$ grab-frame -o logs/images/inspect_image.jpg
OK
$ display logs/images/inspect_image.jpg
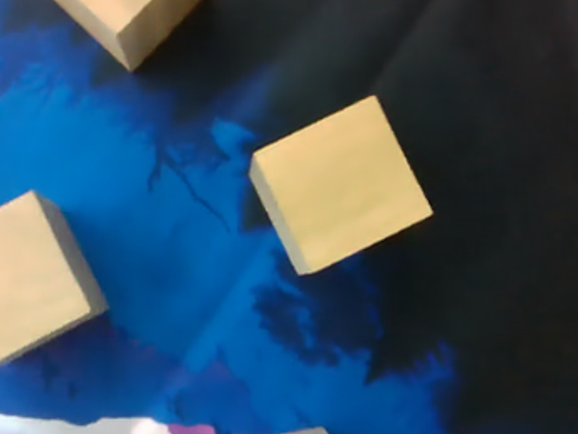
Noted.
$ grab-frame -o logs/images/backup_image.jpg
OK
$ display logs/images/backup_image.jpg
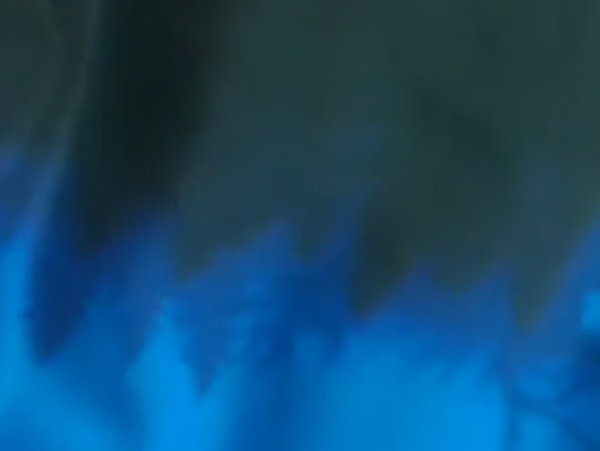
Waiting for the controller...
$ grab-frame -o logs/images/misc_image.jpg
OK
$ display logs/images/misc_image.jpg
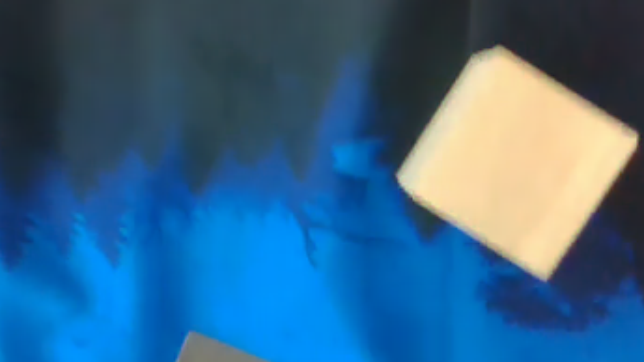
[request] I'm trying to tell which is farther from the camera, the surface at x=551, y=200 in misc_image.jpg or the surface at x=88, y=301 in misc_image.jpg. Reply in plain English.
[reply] Of the surface at x=551, y=200 in misc_image.jpg and the surface at x=88, y=301 in misc_image.jpg, the one with the larger depth is the surface at x=88, y=301 in misc_image.jpg.
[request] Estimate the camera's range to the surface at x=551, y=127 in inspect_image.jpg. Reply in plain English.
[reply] The camera is separated from the surface at x=551, y=127 in inspect_image.jpg by 0.407 m.
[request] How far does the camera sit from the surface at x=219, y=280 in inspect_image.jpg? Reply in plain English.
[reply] Measured from the camera, the surface at x=219, y=280 in inspect_image.jpg is 0.382 m away.
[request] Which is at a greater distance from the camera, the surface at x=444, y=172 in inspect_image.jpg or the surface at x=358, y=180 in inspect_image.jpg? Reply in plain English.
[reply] Of the surface at x=444, y=172 in inspect_image.jpg and the surface at x=358, y=180 in inspect_image.jpg, the camera is farther from the surface at x=444, y=172 in inspect_image.jpg.
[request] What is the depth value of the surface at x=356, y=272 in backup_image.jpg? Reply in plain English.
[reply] The range from the camera to the surface at x=356, y=272 in backup_image.jpg is 0.362 m.
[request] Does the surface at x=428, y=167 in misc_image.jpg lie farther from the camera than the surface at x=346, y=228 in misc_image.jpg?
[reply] No
